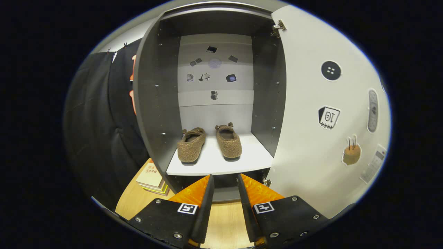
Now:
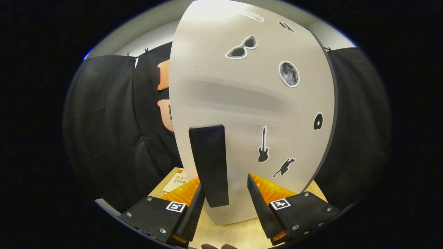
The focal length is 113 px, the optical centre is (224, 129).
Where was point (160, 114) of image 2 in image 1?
[132, 105]
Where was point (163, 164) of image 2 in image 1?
[138, 155]
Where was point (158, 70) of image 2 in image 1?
[132, 62]
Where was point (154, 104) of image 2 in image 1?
[127, 96]
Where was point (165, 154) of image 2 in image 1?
[139, 144]
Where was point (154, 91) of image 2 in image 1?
[127, 83]
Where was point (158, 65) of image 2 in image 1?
[133, 58]
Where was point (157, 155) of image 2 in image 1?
[132, 148]
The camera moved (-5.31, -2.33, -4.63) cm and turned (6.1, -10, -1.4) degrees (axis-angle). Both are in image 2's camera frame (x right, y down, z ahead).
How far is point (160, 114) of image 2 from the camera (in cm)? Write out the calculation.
Match in image 1: (132, 105)
Lens distortion: too large to triangulate
Depth: about 77.7 cm
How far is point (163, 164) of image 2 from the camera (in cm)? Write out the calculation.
Match in image 1: (138, 155)
Lens distortion: too large to triangulate
Depth: about 89.0 cm
